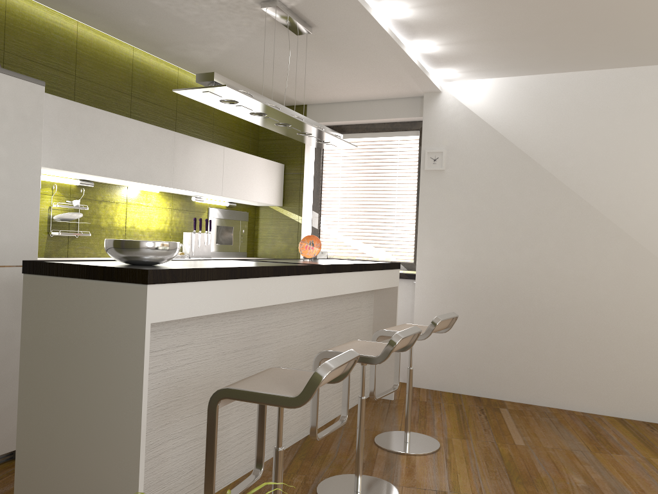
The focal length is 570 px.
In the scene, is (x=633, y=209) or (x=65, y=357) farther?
(x=633, y=209)

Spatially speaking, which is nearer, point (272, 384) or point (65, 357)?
point (272, 384)

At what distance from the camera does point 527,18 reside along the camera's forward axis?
364 centimetres

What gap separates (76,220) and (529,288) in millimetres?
3568

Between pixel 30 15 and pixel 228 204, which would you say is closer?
pixel 30 15

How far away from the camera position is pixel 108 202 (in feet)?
13.8

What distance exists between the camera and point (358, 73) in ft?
15.3

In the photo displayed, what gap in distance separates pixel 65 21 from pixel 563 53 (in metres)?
3.54

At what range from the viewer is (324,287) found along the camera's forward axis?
339 cm

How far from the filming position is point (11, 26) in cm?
346

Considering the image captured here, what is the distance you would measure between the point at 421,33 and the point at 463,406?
288 centimetres

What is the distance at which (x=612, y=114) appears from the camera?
14.9 feet

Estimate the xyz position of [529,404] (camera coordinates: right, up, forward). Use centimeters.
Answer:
(167, -131, 475)

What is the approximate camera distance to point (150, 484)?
94.3 inches

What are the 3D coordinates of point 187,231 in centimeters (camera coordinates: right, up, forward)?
(-125, 14, 504)

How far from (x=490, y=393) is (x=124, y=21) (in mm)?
4036

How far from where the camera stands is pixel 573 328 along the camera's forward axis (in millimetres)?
4623

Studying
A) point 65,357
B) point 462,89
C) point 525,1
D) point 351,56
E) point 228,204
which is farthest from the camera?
point 228,204

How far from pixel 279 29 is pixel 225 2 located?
48 centimetres

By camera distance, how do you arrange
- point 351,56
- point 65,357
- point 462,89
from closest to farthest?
point 65,357
point 351,56
point 462,89

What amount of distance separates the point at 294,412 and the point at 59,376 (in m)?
1.66

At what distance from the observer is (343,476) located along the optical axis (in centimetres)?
307

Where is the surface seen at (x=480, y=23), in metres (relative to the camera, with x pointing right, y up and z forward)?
(1.00, 1.47, 3.75)
